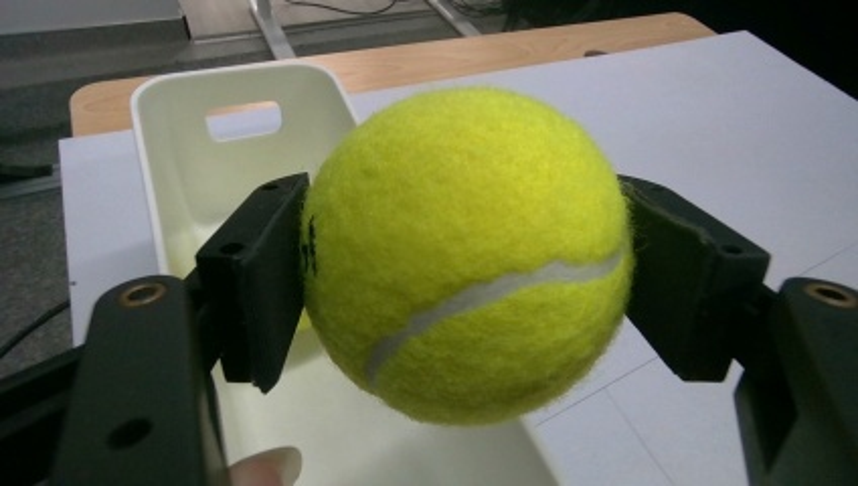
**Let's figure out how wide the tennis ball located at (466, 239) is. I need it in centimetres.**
The tennis ball located at (466, 239) has a width of 5 centimetres.

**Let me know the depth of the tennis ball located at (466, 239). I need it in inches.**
The tennis ball located at (466, 239) has a depth from the camera of 2 inches.

